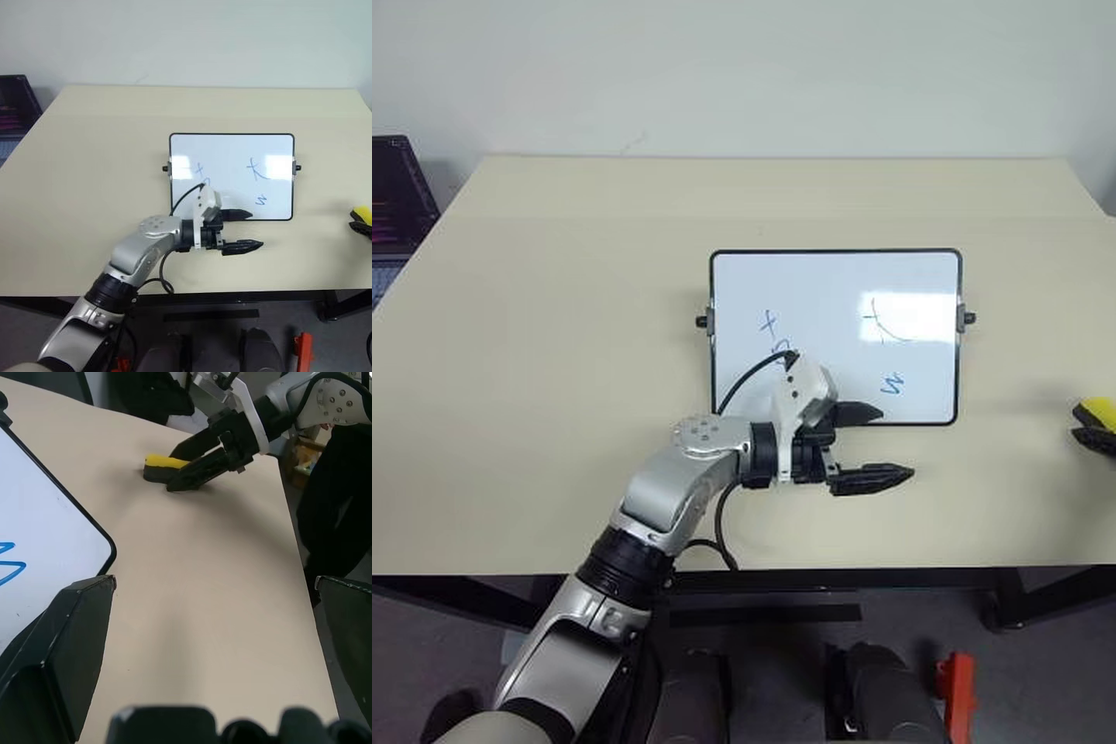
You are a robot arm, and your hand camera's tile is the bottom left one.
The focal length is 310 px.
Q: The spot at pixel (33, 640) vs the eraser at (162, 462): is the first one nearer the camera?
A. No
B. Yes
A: B.
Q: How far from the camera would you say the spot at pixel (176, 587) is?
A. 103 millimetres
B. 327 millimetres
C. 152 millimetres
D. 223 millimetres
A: D.
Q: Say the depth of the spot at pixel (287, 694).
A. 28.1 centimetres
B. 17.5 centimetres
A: B.
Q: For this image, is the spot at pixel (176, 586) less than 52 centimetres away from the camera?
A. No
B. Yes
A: B.
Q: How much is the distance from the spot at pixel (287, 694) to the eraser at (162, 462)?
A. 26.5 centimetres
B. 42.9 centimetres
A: A.
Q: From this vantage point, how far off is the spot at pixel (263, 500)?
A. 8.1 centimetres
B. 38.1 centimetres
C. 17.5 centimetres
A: B.
